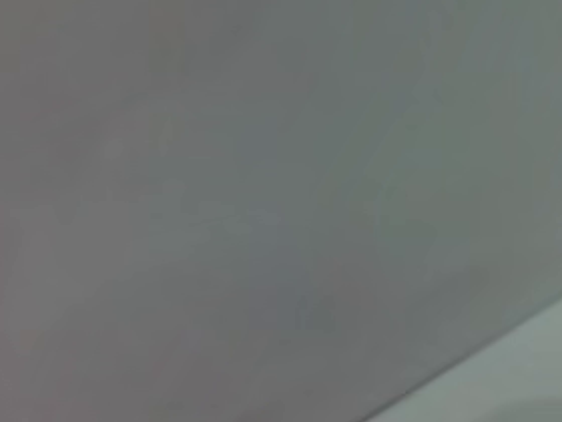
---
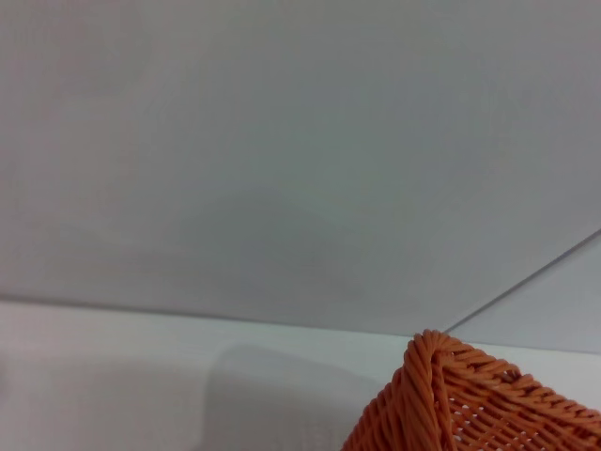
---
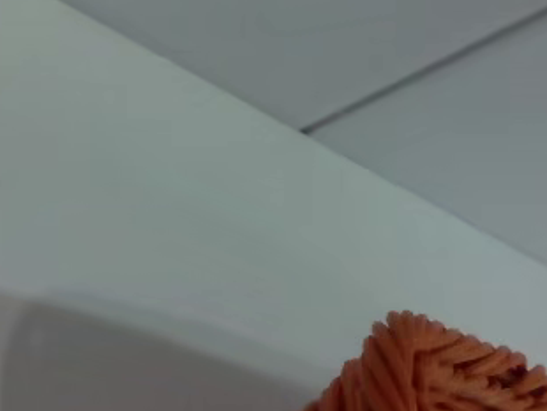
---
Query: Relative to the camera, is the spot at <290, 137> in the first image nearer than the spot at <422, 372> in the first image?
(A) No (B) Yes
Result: (B)
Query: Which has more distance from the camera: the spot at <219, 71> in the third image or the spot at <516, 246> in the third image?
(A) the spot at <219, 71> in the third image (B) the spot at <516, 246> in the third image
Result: (B)
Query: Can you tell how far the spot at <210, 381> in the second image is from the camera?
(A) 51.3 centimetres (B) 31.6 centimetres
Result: (B)
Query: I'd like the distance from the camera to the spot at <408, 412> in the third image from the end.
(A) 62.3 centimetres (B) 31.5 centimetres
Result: (B)
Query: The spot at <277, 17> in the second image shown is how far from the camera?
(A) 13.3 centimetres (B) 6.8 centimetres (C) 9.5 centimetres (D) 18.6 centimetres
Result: (D)
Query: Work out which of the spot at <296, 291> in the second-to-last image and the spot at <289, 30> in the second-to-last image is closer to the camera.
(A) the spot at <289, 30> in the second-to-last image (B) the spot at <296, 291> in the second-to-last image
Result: (A)
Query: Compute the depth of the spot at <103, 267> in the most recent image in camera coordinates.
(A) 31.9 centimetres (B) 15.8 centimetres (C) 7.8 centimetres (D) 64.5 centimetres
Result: (A)
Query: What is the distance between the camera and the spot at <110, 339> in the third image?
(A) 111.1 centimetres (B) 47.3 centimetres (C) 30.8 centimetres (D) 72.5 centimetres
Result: (C)
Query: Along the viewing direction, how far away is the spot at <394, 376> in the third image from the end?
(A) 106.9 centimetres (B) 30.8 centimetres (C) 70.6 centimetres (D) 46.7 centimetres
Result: (B)
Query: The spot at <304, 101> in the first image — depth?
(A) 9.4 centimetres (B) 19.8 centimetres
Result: (B)
